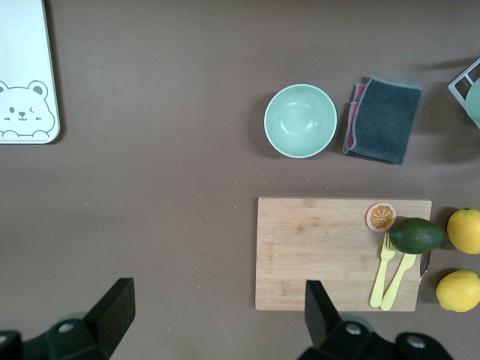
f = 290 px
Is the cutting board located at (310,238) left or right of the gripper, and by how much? right 5.8 in
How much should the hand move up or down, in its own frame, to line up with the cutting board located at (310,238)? down 3.8 in
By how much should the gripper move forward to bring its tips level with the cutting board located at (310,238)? 15.2 in
